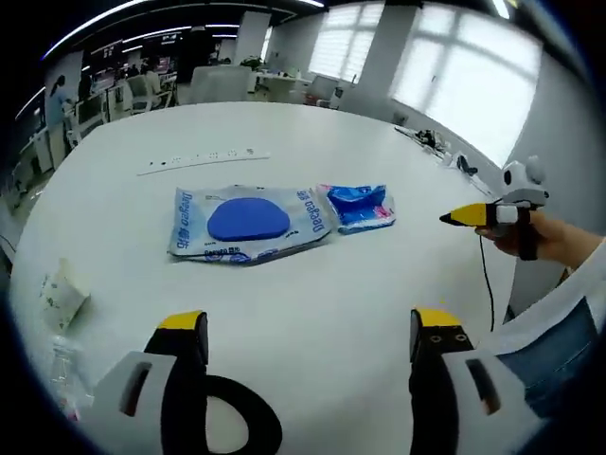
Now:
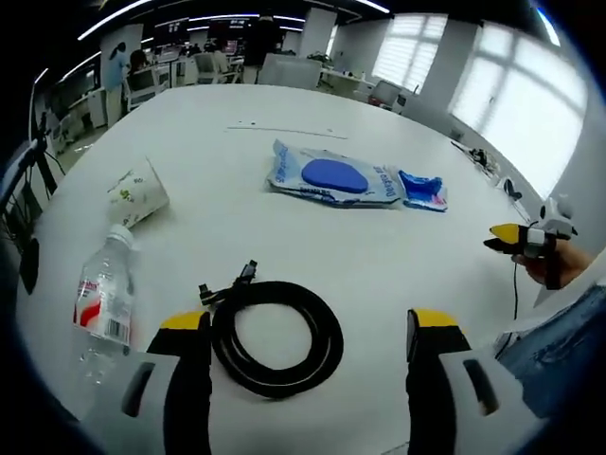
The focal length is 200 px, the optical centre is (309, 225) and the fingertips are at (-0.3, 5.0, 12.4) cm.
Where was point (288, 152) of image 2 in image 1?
[192, 200]
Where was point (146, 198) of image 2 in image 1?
[66, 302]
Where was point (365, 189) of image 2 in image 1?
[285, 229]
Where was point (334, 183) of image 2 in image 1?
[246, 233]
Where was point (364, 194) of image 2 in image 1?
[284, 238]
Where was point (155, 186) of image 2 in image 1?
[68, 290]
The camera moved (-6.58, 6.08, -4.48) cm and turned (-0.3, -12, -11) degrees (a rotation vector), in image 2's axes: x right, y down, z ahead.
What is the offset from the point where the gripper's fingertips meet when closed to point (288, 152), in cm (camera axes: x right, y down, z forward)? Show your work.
In image 1: (192, 200)
Lens distortion: too large to triangulate
Depth by eye ≈ 31.6 cm
Right of the camera ≈ -3.5 cm
Down from the camera ≈ -12.1 cm
From the fingertips = (right, down, depth) − fingertips = (-3.5, -12.1, 31.6) − (-0.3, 5.0, 12.4) = (-3.2, -17.1, 19.2) cm
Between the fingers? no
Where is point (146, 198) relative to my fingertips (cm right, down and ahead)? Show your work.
In image 1: (66, 302)
Lens distortion: too large to triangulate
Depth by eye ≈ 16.2 cm
Right of the camera ≈ -17.7 cm
Down from the camera ≈ -2.9 cm
From the fingertips = (right, down, depth) − fingertips = (-17.7, -2.9, 16.2) − (-0.3, 5.0, 12.4) = (-17.4, -7.9, 3.8) cm
Between the fingers? no
